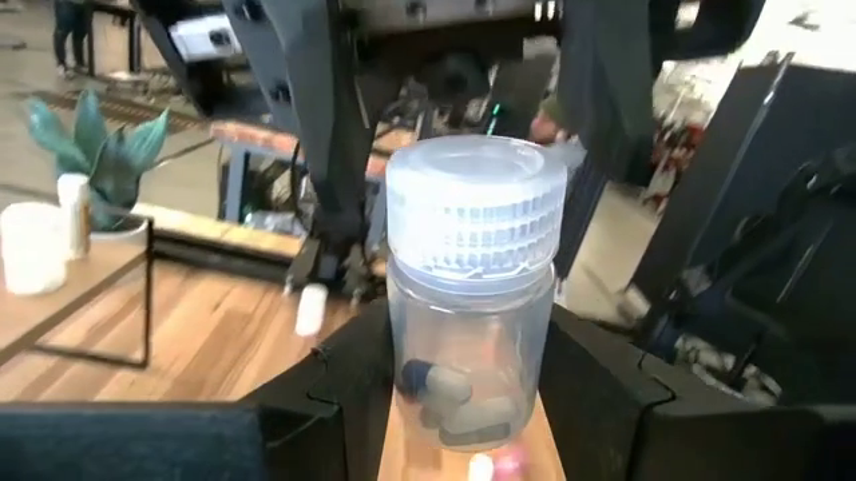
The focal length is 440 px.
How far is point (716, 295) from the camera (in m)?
0.738
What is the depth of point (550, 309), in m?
0.092
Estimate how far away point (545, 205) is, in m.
0.078
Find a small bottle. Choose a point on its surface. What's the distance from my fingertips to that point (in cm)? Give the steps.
Where the fingertips would meet: at (470, 319), depth ≈ 11.0 cm
Small bottle: at (72, 182), depth ≈ 35.5 cm
Forward = object depth - fingertip depth = 35.5 - 11.0 = 24.5 cm
Right of the fingertips ≈ -30.6 cm
Down from the fingertips ≈ -7.0 cm
Total distance = √(forward² + right² + down²) = √(24.5² + (-30.6)² + (-7.0)²) = 39.8 cm
